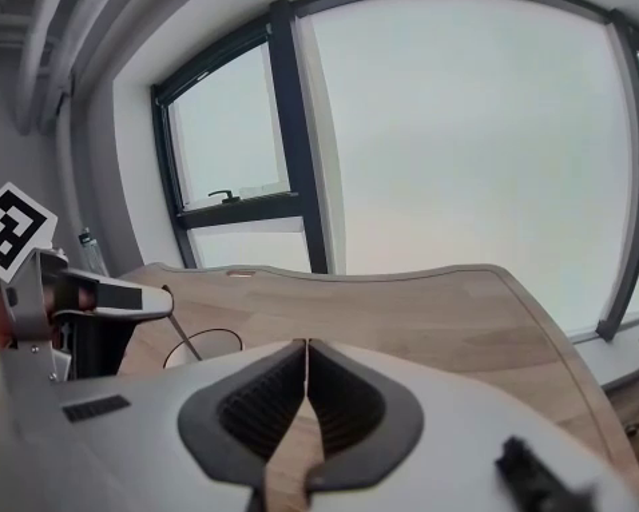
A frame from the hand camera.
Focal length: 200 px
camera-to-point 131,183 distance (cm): 80.7
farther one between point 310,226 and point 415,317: point 310,226
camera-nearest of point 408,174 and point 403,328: point 403,328
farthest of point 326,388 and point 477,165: point 477,165
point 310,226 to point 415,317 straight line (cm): 56.6
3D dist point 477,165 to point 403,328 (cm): 71.3
